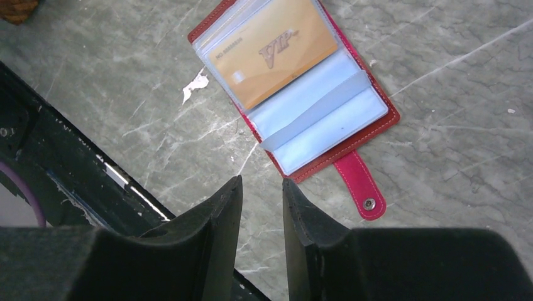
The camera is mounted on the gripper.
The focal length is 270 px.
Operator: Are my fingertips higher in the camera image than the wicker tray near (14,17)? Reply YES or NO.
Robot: NO
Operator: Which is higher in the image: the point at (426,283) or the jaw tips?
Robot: the jaw tips
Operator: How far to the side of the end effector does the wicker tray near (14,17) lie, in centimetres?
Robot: left by 26 cm
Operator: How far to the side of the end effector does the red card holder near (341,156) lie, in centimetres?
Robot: right by 6 cm
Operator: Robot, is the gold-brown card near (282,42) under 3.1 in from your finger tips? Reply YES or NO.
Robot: NO
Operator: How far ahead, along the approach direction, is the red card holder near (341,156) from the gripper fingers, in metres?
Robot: around 0.06 m
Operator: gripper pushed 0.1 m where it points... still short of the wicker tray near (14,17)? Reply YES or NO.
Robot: YES
